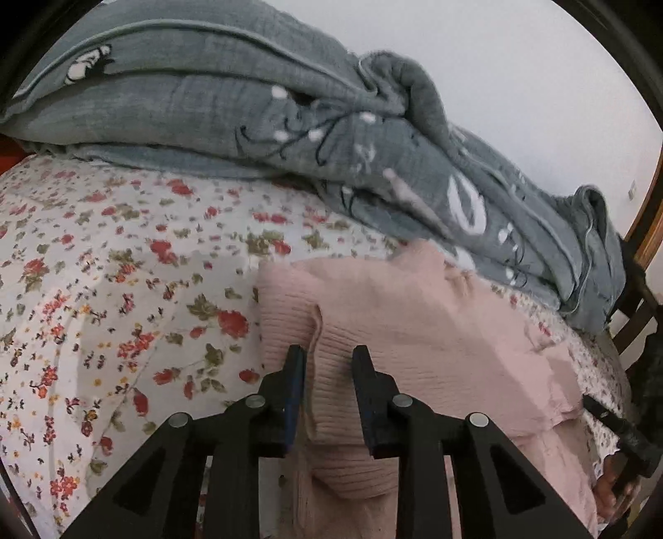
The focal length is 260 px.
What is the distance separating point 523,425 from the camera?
0.129 m

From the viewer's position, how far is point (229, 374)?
0.392 ft

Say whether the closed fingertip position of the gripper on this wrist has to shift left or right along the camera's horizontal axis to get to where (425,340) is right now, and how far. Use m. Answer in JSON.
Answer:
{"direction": "right", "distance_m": 0.067}

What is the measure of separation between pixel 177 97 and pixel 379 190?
0.253 meters

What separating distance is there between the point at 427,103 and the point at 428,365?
321 mm

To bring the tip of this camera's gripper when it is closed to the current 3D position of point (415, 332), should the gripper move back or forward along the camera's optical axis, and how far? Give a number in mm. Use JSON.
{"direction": "forward", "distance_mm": 34}

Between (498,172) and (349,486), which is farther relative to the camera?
(498,172)

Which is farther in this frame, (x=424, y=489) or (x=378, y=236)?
(x=378, y=236)

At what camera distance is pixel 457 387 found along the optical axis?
0.134 metres

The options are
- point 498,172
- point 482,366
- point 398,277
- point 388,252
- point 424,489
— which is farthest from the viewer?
point 498,172

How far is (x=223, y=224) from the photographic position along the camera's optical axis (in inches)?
8.38

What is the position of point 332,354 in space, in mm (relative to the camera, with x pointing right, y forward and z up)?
(2, 118, -31)

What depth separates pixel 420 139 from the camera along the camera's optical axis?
259 millimetres

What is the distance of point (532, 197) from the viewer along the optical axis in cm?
35.2

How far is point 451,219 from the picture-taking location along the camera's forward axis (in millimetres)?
291

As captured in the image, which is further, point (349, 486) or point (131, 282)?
point (131, 282)

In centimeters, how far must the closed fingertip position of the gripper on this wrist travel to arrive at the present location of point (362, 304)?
5.4

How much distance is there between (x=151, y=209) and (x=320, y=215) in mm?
184

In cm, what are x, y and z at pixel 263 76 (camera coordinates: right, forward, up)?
(-6.5, 18.8, 21.5)

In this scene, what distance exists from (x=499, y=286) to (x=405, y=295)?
0.257 metres

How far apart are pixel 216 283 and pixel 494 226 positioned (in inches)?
14.36

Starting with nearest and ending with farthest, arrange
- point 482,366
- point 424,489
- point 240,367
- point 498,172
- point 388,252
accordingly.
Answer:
1. point 424,489
2. point 240,367
3. point 482,366
4. point 388,252
5. point 498,172

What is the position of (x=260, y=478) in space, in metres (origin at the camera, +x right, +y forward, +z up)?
(-0.030, 0.088, -0.085)

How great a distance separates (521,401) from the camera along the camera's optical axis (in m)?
0.145

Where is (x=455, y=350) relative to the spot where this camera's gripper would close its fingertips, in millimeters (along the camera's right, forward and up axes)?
(93, 34, -10)

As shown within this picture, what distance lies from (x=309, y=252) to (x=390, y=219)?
13.0 centimetres

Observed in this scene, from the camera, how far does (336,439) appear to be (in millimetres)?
94
